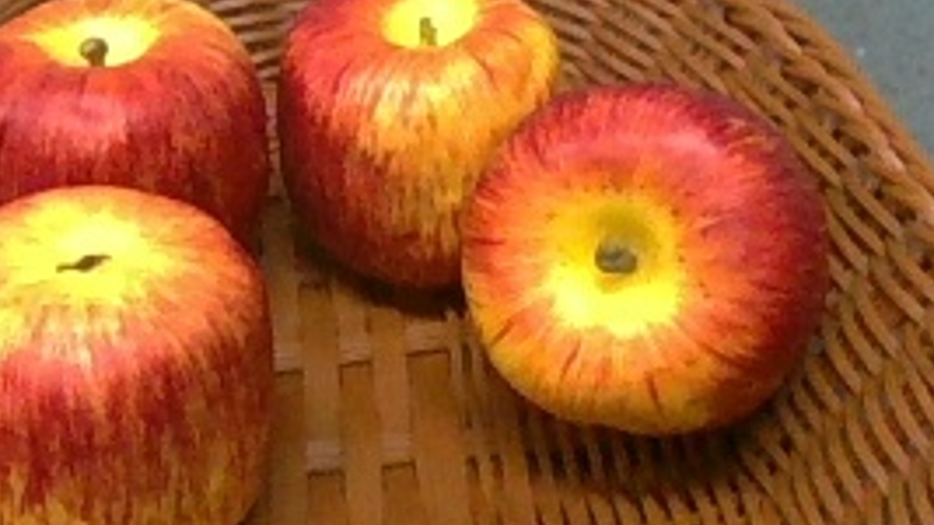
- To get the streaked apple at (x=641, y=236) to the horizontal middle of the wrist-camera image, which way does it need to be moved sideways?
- Left
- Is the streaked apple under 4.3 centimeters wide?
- Nope
